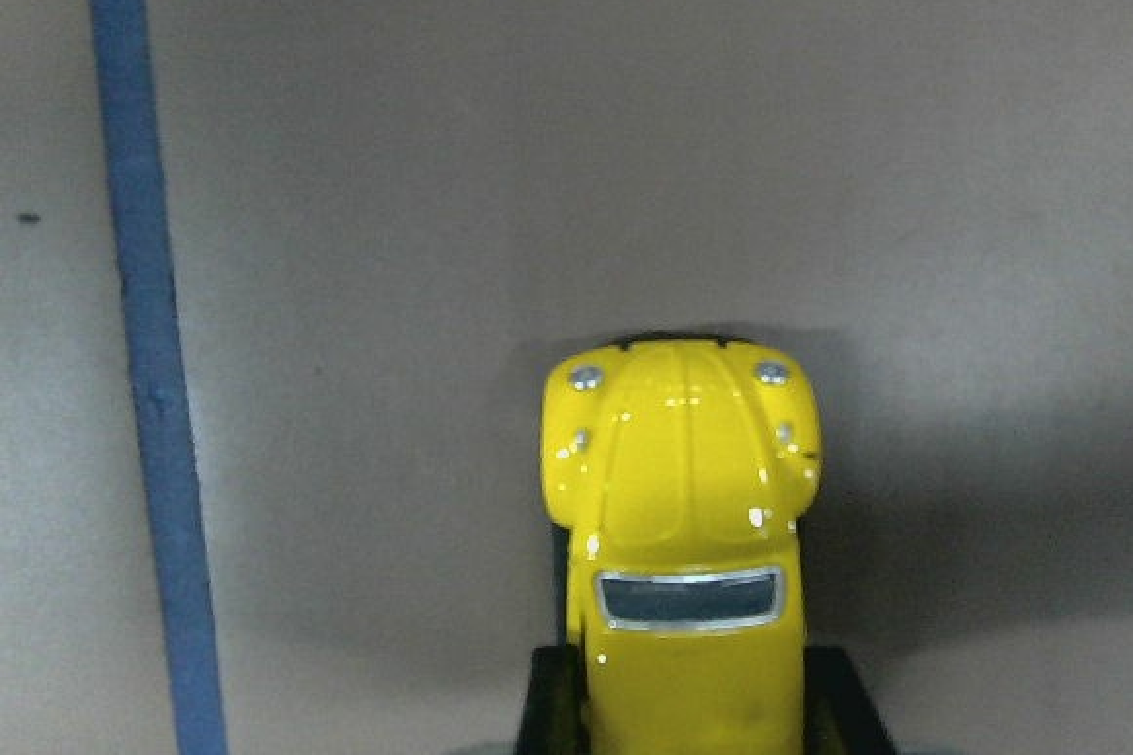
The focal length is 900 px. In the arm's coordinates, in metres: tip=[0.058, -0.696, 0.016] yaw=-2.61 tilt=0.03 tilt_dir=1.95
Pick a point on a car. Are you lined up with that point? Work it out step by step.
Car: pixel (677, 437)
Where the gripper would land: (698, 692)
Gap right in the picture ≈ -0.004 m
Gap up in the picture ≈ 0.049 m
Picture right, in the arm's axes = (cos(yaw), sin(yaw)) = (cos(-2.61), sin(-2.61)) = (-0.862, -0.507)
Picture up, in the arm's axes = (-sin(yaw), cos(yaw)) = (0.507, -0.862)
Move = gap right * picture right + gap up * picture up = -0.004 * (-0.862, -0.507) + 0.049 * (0.507, -0.862) = (0.028, -0.040) m
Target = tip + move = (0.058, -0.696) + (0.028, -0.040) = (0.086, -0.736) m
Length of the move = sqrt(0.028^2 + (-0.040)^2) = 0.049 m
Lined up (within 0.02 m)? 0.049 >= 0.02, so no
